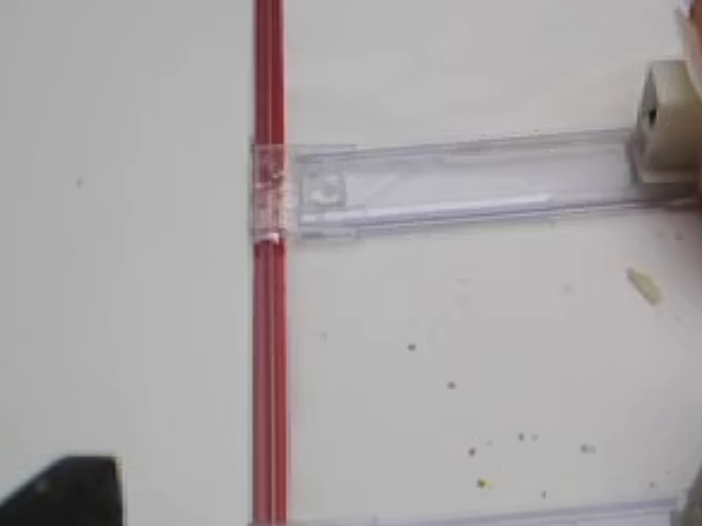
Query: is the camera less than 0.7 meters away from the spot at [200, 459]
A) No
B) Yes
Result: B)
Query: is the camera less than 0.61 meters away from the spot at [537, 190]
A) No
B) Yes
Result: B)
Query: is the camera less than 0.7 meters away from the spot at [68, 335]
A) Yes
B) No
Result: A)
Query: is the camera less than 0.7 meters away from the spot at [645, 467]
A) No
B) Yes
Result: B)
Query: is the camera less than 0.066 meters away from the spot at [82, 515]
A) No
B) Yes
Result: A)
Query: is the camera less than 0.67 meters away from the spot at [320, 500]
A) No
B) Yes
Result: B)
